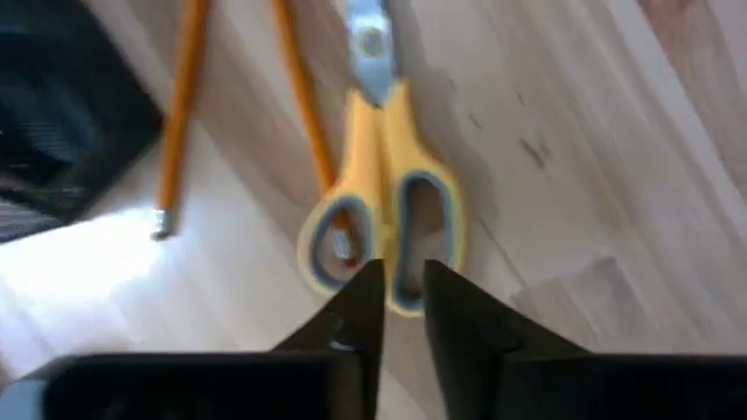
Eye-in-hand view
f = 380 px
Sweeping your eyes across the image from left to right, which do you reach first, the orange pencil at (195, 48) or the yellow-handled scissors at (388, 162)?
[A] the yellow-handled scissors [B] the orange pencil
[B]

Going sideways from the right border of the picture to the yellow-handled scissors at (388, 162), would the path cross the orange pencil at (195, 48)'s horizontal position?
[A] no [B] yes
[A]

